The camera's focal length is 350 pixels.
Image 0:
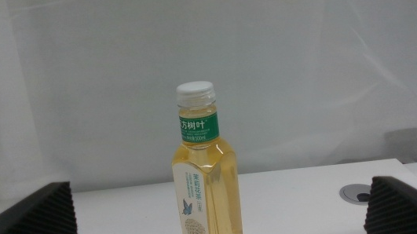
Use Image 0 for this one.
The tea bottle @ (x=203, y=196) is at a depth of 36.2 centimeters.
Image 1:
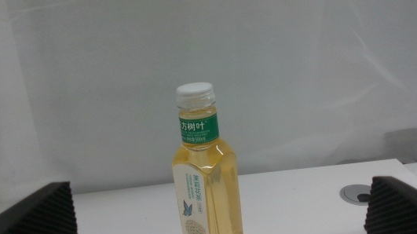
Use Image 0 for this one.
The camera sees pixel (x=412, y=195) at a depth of 10.0 centimeters.
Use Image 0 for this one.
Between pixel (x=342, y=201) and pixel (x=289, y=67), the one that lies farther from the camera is pixel (x=289, y=67).
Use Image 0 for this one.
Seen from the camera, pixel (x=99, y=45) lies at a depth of 54.6 centimeters.
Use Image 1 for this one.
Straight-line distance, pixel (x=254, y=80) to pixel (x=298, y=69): 7.3 centimeters.
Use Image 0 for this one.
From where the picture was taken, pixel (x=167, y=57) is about 55.7 centimeters away.
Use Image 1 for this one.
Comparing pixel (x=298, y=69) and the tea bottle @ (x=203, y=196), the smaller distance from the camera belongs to the tea bottle @ (x=203, y=196).
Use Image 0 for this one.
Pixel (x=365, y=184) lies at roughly 53.2 centimeters from the camera.
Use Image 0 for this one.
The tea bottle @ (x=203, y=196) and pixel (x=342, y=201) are 23.7 centimeters apart.
